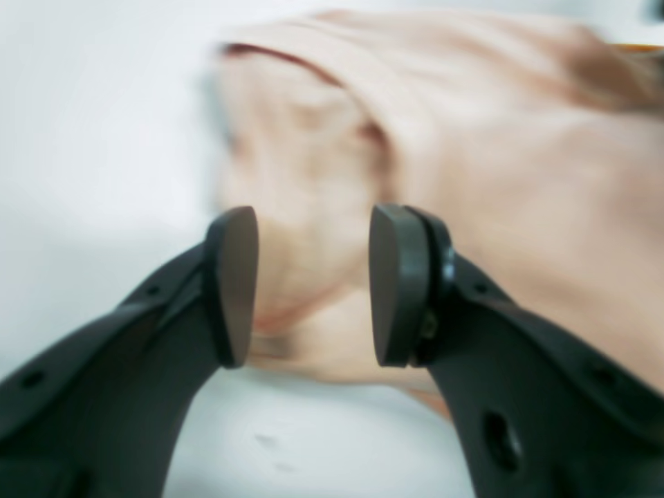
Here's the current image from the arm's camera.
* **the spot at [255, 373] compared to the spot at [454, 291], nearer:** The spot at [454, 291]
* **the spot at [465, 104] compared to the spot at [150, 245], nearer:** The spot at [465, 104]
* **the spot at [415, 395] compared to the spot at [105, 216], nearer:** The spot at [415, 395]
